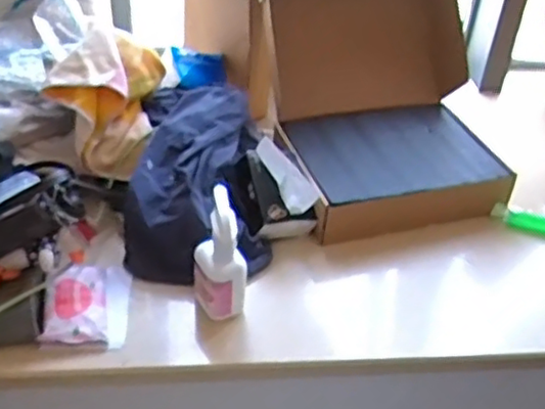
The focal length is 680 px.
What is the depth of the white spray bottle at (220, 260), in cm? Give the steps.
Edges: (220, 183), (220, 320)
True size ≈ 18.2 cm
Size in pixels = 320 - 183 = 137 px
Distance from the camera = focal length × true size / size in pixels = 680 × 18.2 / 137 = 90.3 cm
